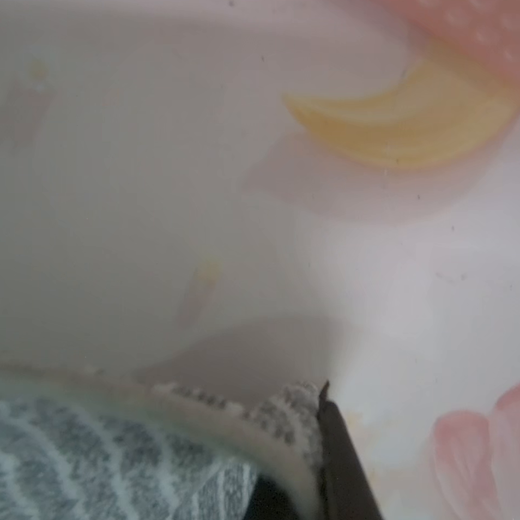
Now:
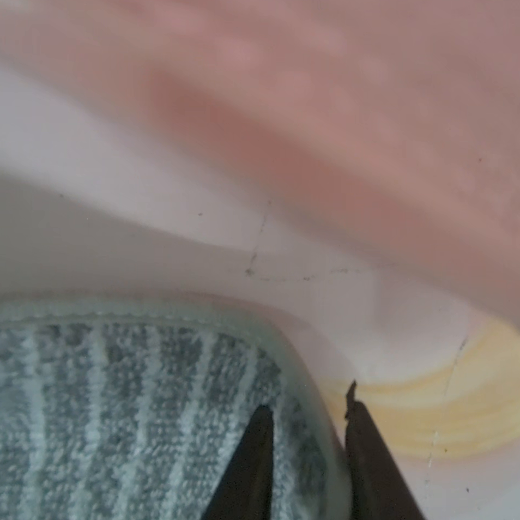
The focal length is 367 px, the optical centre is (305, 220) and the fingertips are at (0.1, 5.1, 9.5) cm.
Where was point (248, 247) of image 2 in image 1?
out of view
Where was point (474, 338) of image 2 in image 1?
[412, 68]
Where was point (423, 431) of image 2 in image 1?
[377, 144]
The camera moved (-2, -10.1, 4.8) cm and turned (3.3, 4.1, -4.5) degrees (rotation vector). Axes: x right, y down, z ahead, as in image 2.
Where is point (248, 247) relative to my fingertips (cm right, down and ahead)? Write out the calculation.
Match in image 1: out of view, so can't triangulate
Estimated depth ≈ 11.9 cm
Right of the camera = (x − centre x) × depth ÷ focal length = (248 − 305) × 11.9 ÷ 367 = -1.8 cm
Down from the camera = (y − centre y) × depth ÷ focal length = (247 − 220) × 11.9 ÷ 367 = 0.9 cm
Offset = (right, down, depth) − fingertips = (-1.8, 0.9, 11.9) − (0.1, 5.1, 9.5) = (-1.9, -4.2, 2.4) cm
Between the fingers? no
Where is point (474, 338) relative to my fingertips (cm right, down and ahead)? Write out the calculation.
Match in image 1: (412, 68)
Lens distortion: small, but non-square pixels can throw off triangulation
Estimated depth ≈ 14.5 cm
Right of the camera ≈ 6.7 cm
Down from the camera ≈ 4.3 cm
Offset = (right, down, depth) − fingertips = (6.7, 4.3, 14.5) − (0.1, 5.1, 9.5) = (6.6, -0.8, 5.0) cm
Between the fingers? no
